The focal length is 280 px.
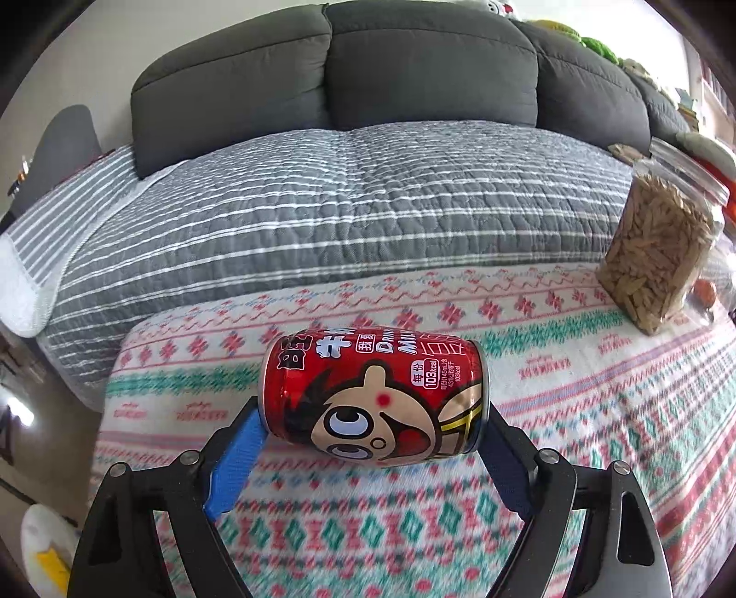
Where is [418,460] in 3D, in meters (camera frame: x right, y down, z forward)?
(0.019, 0.053, 0.099)

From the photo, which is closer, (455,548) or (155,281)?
(455,548)

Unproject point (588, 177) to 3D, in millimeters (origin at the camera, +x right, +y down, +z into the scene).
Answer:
(274, -182, 240)

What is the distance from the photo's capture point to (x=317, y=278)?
21.2cm

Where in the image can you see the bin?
(42, 543)

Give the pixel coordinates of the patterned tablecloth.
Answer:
(460, 506)

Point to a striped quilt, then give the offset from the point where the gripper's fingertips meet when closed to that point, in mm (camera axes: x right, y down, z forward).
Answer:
[368, 206], offset (-2, -132, 90)

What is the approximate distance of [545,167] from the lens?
0.252 m

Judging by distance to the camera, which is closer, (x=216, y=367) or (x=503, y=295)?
(x=216, y=367)

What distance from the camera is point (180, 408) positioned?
0.144 metres

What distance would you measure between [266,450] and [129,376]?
0.452 ft

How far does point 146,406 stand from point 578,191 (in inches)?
17.15

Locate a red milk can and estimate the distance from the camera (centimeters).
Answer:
(372, 391), 9.3 centimeters

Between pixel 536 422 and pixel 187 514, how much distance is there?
0.156 metres

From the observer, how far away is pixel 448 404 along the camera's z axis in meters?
0.091

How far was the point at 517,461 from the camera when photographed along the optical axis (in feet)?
0.226

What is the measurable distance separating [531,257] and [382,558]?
0.793 ft

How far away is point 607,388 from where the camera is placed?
12.9cm

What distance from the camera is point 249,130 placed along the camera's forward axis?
0.501 metres

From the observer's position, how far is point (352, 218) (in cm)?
21.3

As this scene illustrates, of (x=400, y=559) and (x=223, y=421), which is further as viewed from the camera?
(x=223, y=421)
